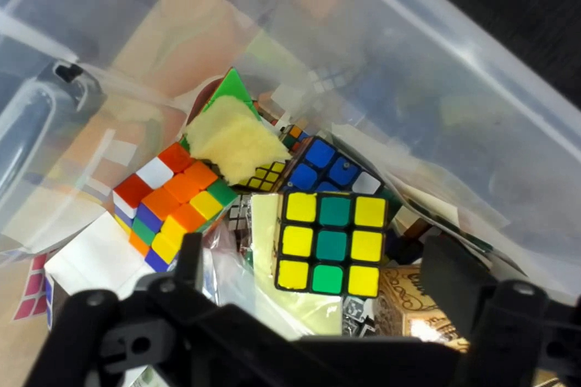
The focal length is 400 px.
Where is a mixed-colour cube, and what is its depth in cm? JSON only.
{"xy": [329, 237], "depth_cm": 21.6}
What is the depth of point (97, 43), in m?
0.160
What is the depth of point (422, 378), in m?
0.084
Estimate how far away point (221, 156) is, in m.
0.262
